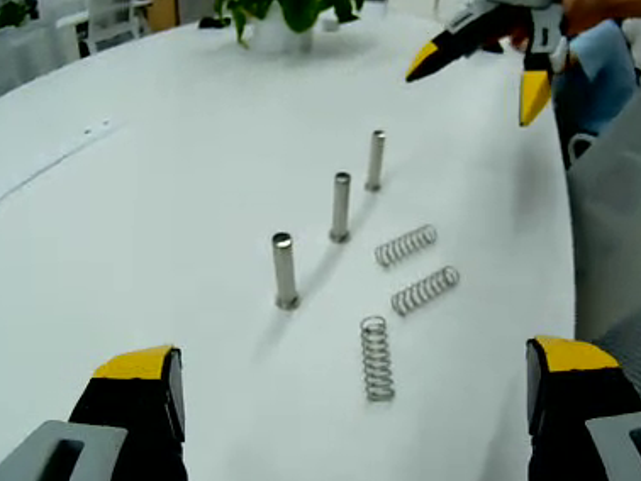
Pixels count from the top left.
Out of the pins located at (x=341, y=207) and the spot at pixel (x=102, y=2), the one further from the camera is the spot at pixel (x=102, y=2).
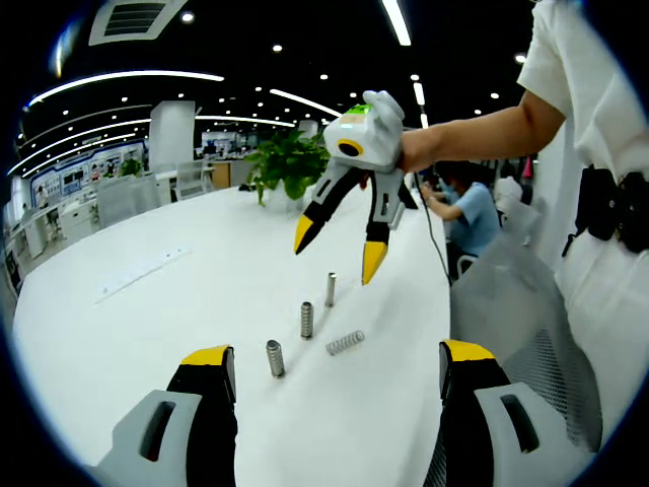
Out of the spot at pixel (x=277, y=242) and the spot at pixel (x=454, y=311), the one further from the camera is the spot at pixel (x=277, y=242).
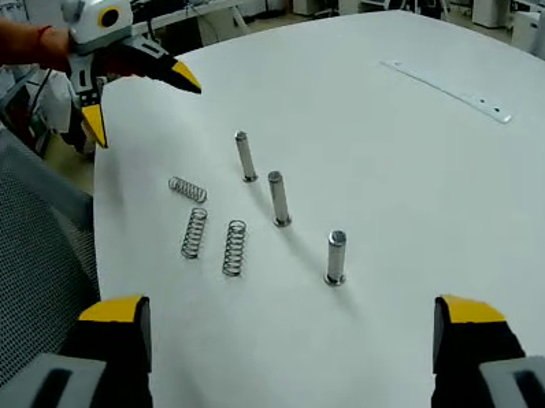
Out of the pins located at (x=278, y=197) and the spot at pixel (x=355, y=358), the one further from the camera is the pins located at (x=278, y=197).
